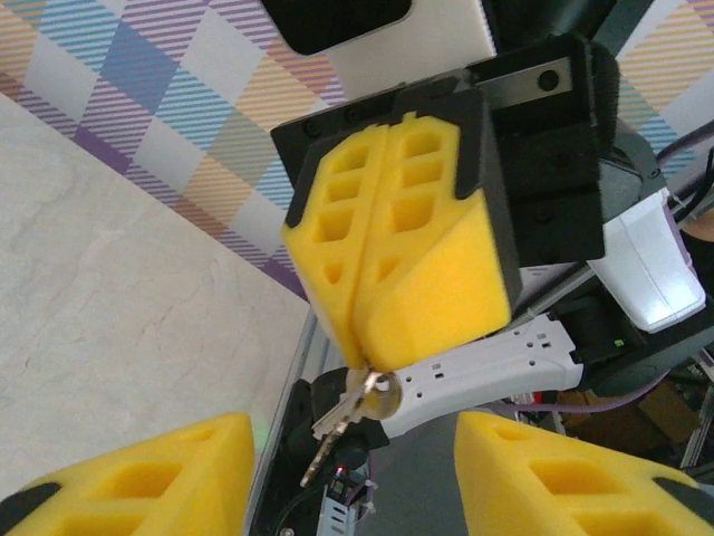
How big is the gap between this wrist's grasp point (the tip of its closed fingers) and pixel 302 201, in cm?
5.7

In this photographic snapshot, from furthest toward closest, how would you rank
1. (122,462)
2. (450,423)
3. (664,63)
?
1. (450,423)
2. (664,63)
3. (122,462)

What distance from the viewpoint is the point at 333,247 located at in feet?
0.315

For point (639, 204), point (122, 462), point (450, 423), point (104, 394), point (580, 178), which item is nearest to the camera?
point (122, 462)

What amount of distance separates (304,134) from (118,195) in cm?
54.2

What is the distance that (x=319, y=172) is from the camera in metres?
0.116

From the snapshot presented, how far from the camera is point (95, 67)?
0.610 m

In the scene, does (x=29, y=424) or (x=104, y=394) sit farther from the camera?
(x=104, y=394)

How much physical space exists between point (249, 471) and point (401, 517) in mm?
537

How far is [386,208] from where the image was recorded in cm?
9.6

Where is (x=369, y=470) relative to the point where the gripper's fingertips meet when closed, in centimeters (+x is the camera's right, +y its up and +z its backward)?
(2.4, -22.3, -46.7)

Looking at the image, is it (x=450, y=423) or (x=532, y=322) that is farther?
(x=450, y=423)

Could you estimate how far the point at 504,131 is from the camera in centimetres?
13.7

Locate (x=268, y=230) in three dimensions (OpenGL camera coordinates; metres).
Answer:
(-0.135, 0.064, -0.720)

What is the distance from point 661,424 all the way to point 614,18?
3.409 meters

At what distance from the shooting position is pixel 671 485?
6.1 cm

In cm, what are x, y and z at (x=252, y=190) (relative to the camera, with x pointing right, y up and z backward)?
(-15.3, 12.3, -68.4)

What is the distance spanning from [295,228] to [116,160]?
2.286 ft

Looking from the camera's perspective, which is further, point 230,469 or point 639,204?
point 639,204

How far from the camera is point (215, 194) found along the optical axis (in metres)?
0.697

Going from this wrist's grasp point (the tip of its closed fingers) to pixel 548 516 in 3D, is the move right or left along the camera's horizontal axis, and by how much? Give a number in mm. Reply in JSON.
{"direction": "right", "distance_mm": 24}

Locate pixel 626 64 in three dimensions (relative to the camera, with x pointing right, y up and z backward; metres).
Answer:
(0.345, 0.256, -0.541)

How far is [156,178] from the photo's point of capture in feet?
2.273

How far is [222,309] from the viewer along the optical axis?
58.4 cm

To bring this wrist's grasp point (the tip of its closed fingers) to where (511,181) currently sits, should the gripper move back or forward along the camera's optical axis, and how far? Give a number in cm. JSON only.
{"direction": "forward", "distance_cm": 4.5}

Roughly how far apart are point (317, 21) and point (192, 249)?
0.540 metres

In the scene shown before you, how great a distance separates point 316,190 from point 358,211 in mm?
17
